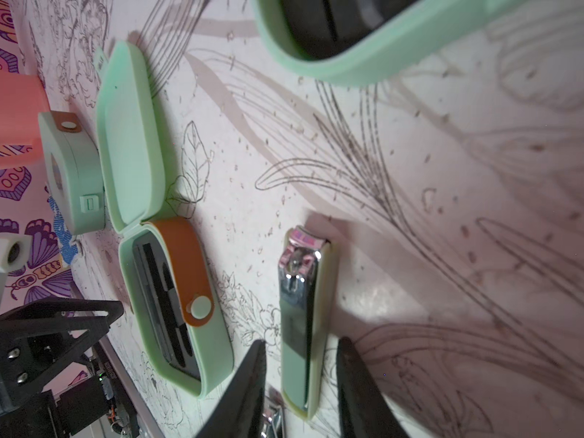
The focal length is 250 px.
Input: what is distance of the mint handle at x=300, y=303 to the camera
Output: 88 mm.
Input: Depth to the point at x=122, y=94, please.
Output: 181 mm.
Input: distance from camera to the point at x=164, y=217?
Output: 171 mm.
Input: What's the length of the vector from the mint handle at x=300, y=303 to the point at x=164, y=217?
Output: 125 mm.
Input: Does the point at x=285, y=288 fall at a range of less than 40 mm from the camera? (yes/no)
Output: No.
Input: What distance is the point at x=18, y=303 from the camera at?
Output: 586 mm.
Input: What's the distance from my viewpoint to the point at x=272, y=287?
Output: 118 mm.
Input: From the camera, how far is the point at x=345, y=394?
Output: 86 mm.
